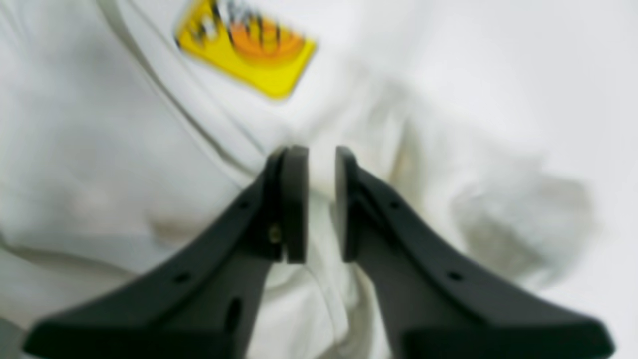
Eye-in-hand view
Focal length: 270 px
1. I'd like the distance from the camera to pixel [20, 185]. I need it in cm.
15.9 cm
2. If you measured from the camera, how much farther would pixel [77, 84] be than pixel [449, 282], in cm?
10.9 cm
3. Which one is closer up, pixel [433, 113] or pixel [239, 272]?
pixel [239, 272]
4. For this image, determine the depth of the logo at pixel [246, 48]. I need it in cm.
17.3 cm
